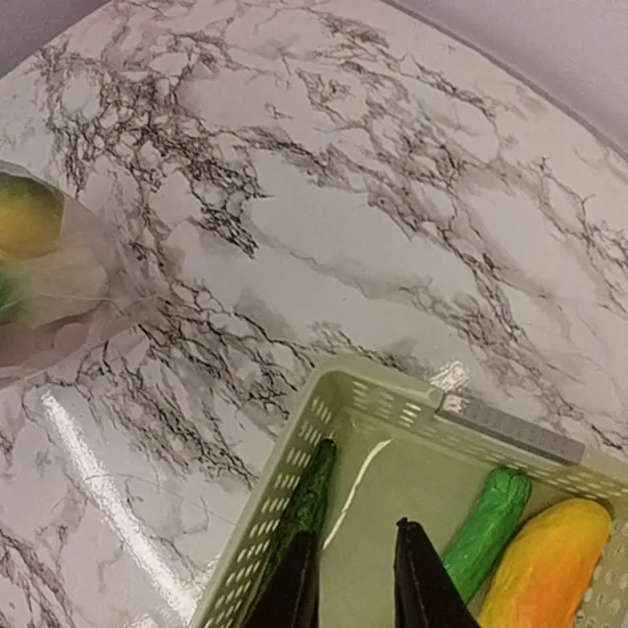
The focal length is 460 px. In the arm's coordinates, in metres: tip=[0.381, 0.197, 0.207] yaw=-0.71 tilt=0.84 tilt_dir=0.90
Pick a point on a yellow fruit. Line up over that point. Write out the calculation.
Yellow fruit: at (17, 216)
Spot straight below the gripper: (360, 512)
Gap right in the image ~ -0.227 m
Gap up in the image ~ 0.173 m
Image right, in the arm's axes = (cos(yaw), sin(yaw)) = (cos(-0.71), sin(-0.71)) = (0.758, -0.652)
Image up, in the arm's axes = (-sin(yaw), cos(yaw)) = (0.652, 0.758)
Move = gap right * image right + gap up * image up = -0.227 * (0.758, -0.652) + 0.173 * (0.652, 0.758) = (-0.059, 0.279) m
Goal = tip + move = (0.381, 0.197) + (-0.059, 0.279) = (0.322, 0.476) m
Distance to move = sqrt((-0.059)**2 + 0.279**2) = 0.285 m
Lined up to begin with (within 0.02 m)? 0.285 >= 0.02, so no
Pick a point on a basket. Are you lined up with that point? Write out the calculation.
Basket: at (429, 445)
Spot straight below the gripper: (360, 512)
Gap right in the image ~ 0.045 m
Gap up in the image ~ 0.043 m
Image right, in the arm's axes = (cos(yaw), sin(yaw)) = (cos(-0.71), sin(-0.71)) = (0.758, -0.652)
Image up, in the arm's axes = (-sin(yaw), cos(yaw)) = (0.652, 0.758)
Move = gap right * image right + gap up * image up = 0.045 * (0.758, -0.652) + 0.043 * (0.652, 0.758) = (0.062, 0.003) m
Goal = tip + move = (0.381, 0.197) + (0.062, 0.003) = (0.443, 0.200) m
Distance to move = sqrt(0.062**2 + 0.003**2) = 0.062 m
Lined up (within 0.02 m)? 0.062 >= 0.02, so no
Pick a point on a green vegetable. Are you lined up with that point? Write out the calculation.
Green vegetable: at (470, 559)
Spot straight below the gripper: (360, 512)
Gap right in the image ~ 0.064 m
Gap up in the image ~ -0.030 m
Image right, in the arm's axes = (cos(yaw), sin(yaw)) = (cos(-0.71), sin(-0.71)) = (0.758, -0.652)
Image up, in the arm's axes = (-sin(yaw), cos(yaw)) = (0.652, 0.758)
Move = gap right * image right + gap up * image up = 0.064 * (0.758, -0.652) + (-0.030) * (0.652, 0.758) = (0.029, -0.064) m
Goal = tip + move = (0.381, 0.197) + (0.029, -0.064) = (0.410, 0.133) m
Distance to move = sqrt(0.029**2 + (-0.064)**2) = 0.070 m
Lined up (within 0.02 m)? 0.070 >= 0.02, so no
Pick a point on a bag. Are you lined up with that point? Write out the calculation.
Bag: at (32, 285)
Spot straight below the gripper: (360, 512)
Gap right in the image ~ -0.203 m
Gap up in the image ~ 0.125 m
Image right, in the arm's axes = (cos(yaw), sin(yaw)) = (cos(-0.71), sin(-0.71)) = (0.758, -0.652)
Image up, in the arm's axes = (-sin(yaw), cos(yaw)) = (0.652, 0.758)
Move = gap right * image right + gap up * image up = -0.203 * (0.758, -0.652) + 0.125 * (0.652, 0.758) = (-0.072, 0.227) m
Goal = tip + move = (0.381, 0.197) + (-0.072, 0.227) = (0.309, 0.424) m
Distance to move = sqrt((-0.072)**2 + 0.227**2) = 0.238 m
Lined up (within 0.02 m)? 0.238 >= 0.02, so no
